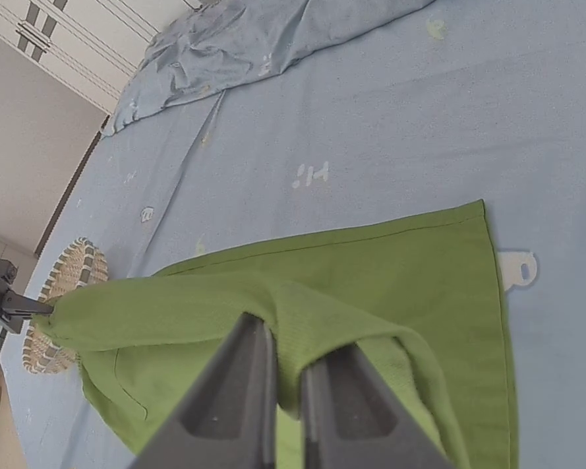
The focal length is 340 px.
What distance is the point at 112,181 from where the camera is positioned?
2.955ft

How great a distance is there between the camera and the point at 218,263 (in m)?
0.43

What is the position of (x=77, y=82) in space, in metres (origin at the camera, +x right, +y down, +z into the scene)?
(-1.492, -0.954, 1.915)

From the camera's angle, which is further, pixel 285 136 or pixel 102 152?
pixel 102 152

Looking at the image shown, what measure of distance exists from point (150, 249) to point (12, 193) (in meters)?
3.34

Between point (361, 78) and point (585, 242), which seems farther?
point (361, 78)

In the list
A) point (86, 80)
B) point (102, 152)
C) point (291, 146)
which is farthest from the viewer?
point (86, 80)

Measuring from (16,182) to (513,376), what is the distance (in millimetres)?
3883

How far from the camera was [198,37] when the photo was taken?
741mm

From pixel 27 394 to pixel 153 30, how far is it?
56.77 inches

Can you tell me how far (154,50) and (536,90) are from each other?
3.788 feet

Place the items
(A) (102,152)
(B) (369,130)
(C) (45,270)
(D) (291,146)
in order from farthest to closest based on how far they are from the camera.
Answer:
(A) (102,152)
(C) (45,270)
(D) (291,146)
(B) (369,130)

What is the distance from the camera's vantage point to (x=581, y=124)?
210 millimetres

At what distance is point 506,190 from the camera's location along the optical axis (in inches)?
9.58

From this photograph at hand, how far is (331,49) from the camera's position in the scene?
466mm

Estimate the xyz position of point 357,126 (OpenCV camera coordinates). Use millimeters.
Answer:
(75, -120, 374)

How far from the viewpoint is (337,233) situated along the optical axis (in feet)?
1.10

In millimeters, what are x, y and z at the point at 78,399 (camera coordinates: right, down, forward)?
(-364, 311, 539)

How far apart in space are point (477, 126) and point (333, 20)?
0.30 m

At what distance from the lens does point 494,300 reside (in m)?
0.23

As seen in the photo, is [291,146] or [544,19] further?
[291,146]

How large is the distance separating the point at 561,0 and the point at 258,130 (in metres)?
0.43

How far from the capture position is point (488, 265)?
23.5 centimetres
